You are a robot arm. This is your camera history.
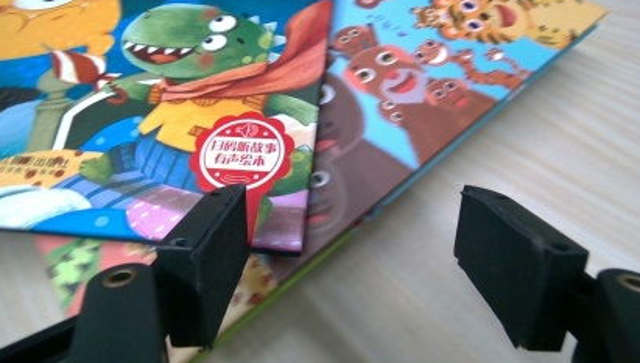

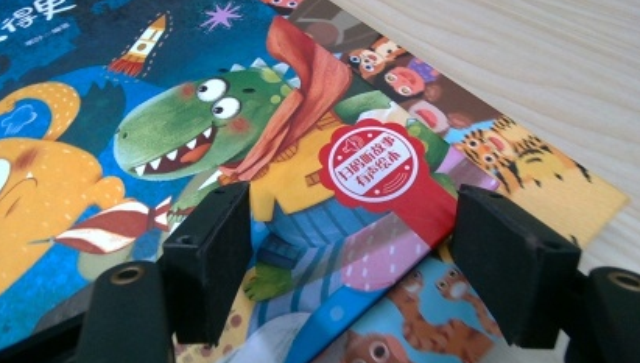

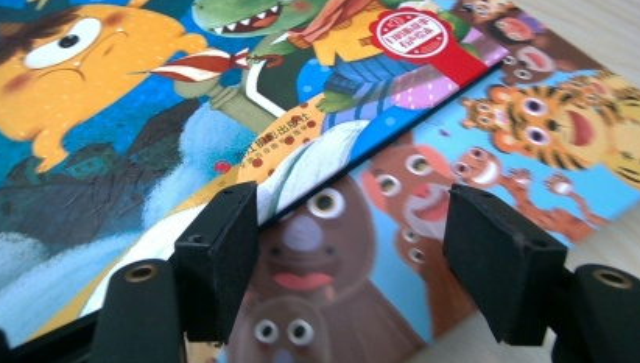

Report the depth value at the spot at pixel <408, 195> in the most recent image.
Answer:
11.6 cm
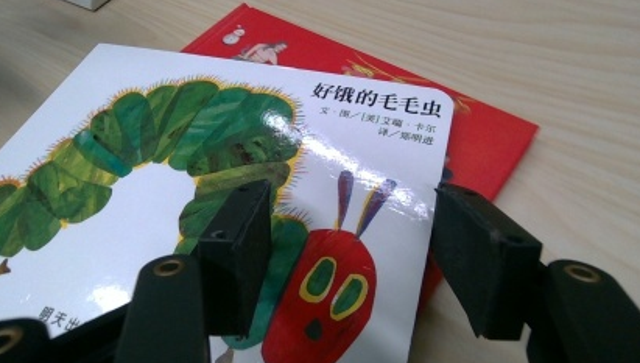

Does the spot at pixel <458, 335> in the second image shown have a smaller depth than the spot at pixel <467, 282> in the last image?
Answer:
No
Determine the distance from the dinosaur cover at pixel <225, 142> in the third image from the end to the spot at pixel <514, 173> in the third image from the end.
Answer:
10.1 cm
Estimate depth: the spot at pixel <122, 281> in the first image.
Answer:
6.2 cm
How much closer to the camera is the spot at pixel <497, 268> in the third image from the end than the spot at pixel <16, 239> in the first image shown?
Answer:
8.2 cm
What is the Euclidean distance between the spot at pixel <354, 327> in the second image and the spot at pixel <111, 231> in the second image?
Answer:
7.4 cm
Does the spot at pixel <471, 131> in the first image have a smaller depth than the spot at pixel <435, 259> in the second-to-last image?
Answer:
No
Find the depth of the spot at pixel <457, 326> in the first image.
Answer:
12.5 cm
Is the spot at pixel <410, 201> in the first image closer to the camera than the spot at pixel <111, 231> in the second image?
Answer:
No
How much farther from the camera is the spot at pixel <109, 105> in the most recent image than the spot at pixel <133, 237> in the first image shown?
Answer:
3.7 cm
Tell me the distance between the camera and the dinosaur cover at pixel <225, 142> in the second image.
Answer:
11.6 cm
